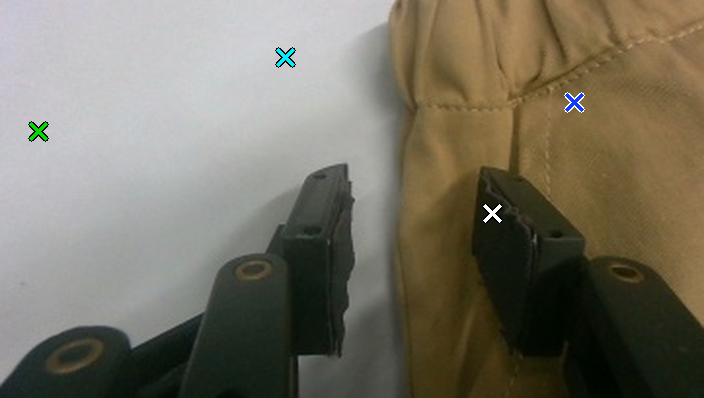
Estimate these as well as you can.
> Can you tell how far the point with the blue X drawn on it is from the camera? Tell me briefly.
10.2 cm or so.
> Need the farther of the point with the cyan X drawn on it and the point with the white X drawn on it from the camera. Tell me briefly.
That's the point with the cyan X drawn on it.
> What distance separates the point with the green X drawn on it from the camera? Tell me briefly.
11.9 cm.
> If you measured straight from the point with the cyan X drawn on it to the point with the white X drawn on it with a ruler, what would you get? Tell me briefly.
Looks like 7.8 cm.
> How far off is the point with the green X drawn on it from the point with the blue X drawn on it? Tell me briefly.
Estimated: 14.2 cm.
